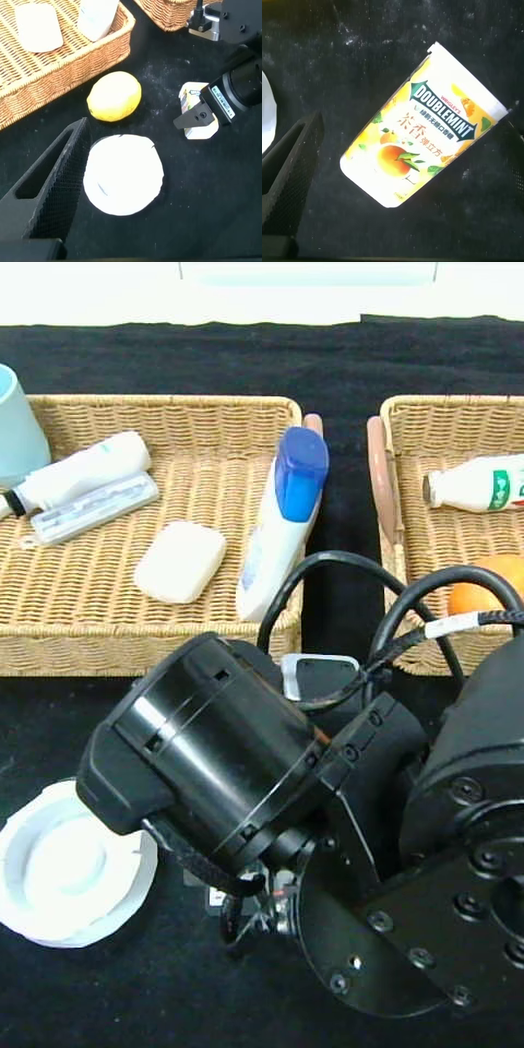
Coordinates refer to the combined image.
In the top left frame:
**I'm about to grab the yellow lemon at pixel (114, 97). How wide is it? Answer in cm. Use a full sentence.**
In reality, the yellow lemon at pixel (114, 97) is 8.0 centimetres wide.

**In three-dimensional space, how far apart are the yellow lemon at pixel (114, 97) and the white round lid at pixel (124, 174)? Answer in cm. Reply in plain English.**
Straight-line distance, the yellow lemon at pixel (114, 97) to the white round lid at pixel (124, 174): 10.4 centimetres.

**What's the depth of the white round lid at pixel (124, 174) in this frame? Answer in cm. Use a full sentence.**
The distance from the camera to the white round lid at pixel (124, 174) is 30.5 centimetres.

